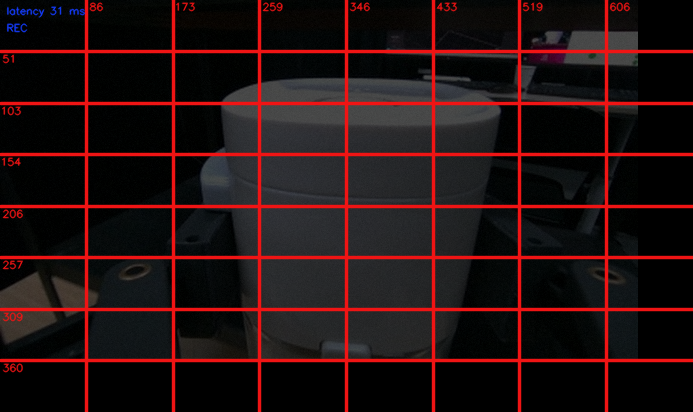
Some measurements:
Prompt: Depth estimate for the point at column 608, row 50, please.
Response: 1.36m

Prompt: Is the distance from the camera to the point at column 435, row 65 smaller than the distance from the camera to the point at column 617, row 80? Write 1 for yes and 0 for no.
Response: 0

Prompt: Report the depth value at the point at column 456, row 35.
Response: 1.65m

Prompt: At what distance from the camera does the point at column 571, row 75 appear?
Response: 1.48m

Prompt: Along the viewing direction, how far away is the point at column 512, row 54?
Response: 1.56m

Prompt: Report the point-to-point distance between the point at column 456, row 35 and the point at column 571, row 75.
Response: 0.55m

